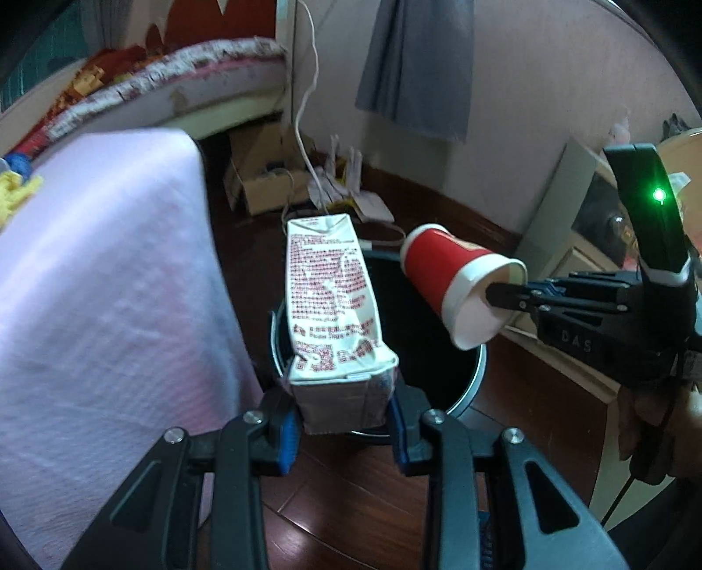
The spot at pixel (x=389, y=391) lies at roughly 8.9cm from the camera.
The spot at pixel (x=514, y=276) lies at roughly 16.0cm from the camera.
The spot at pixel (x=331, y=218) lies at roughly 14.1cm from the camera.
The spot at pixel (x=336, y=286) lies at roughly 10.6cm from the camera.
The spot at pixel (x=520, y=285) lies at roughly 15.4cm from the camera.
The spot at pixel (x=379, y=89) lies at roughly 52.6cm from the camera.
